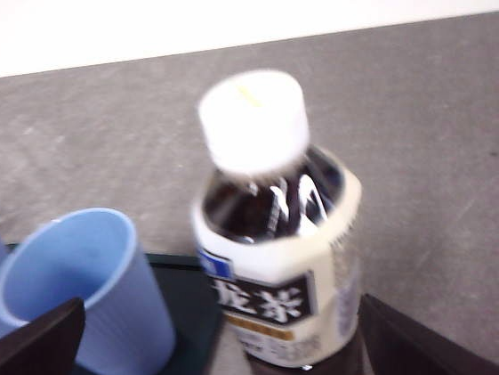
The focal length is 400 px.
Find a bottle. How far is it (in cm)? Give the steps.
Position in the image: (281, 259)
Edge pixels: (197, 250), (354, 247)
Span in pixels = sqrt((354 - 197)^2 + (250 - 247)^2) = 157 px
True span ≈ 5.4 cm
Distance from the camera = focal length * true span / span in pixels = 400 * 5.4 / 157 = 13.8 cm
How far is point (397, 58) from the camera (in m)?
0.489
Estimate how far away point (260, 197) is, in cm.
12.7
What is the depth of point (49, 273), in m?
0.259
